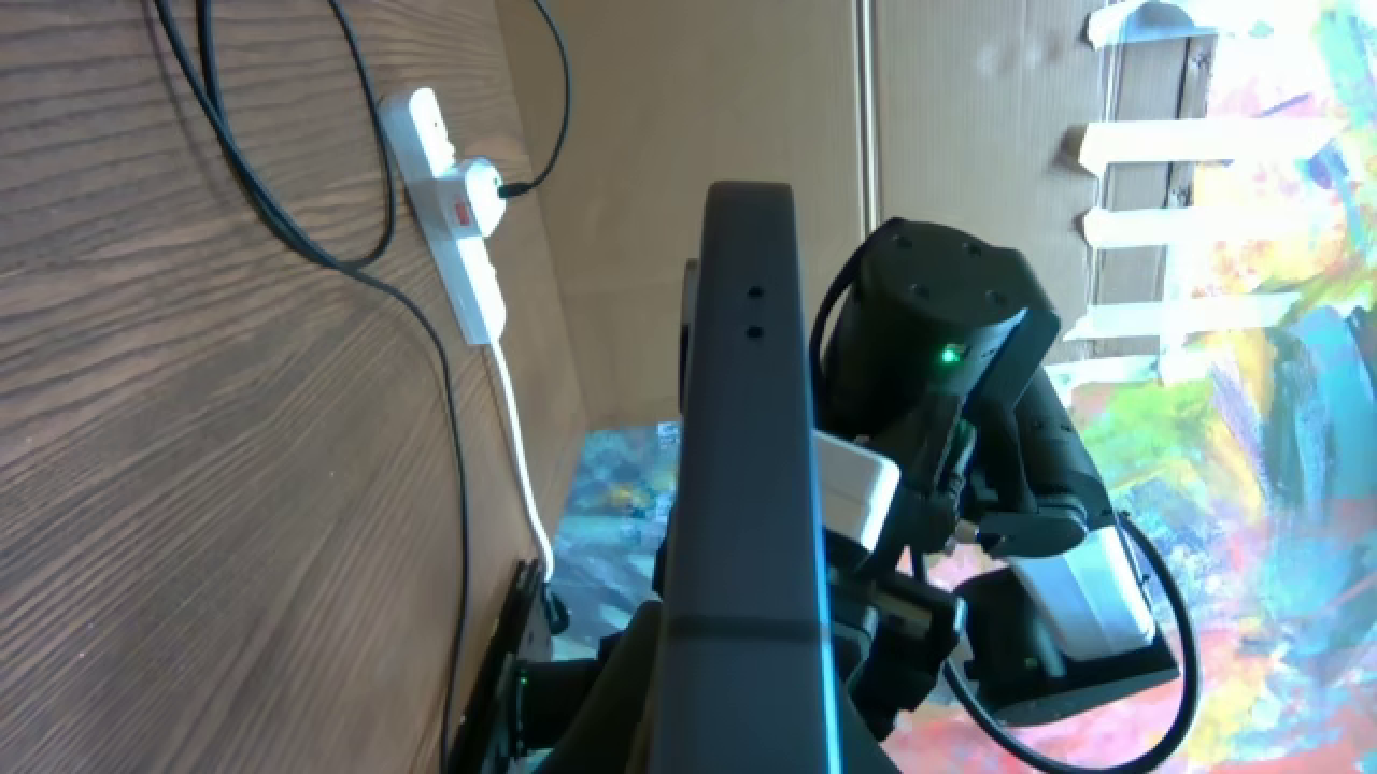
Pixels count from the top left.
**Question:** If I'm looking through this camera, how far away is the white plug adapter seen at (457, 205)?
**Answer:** 20.5 inches

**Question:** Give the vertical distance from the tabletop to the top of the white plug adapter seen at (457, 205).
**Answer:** 2.1 inches

